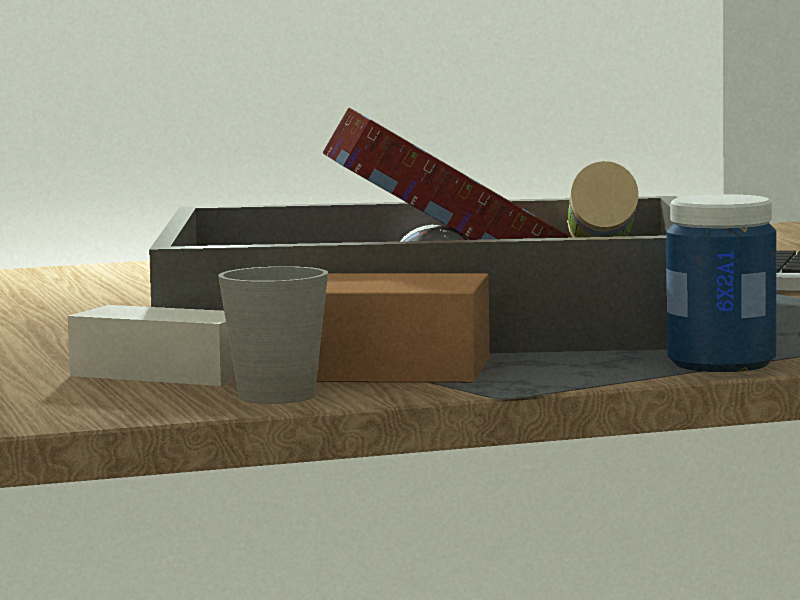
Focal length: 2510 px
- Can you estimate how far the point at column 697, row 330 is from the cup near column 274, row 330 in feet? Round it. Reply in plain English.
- Roughly 1 ft.
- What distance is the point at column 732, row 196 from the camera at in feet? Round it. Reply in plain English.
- The point at column 732, row 196 sits about 5 ft away.
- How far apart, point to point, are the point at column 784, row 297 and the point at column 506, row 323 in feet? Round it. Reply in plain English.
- About 1 ft apart.
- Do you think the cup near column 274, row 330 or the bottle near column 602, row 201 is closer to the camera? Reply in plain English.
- The cup, I think.
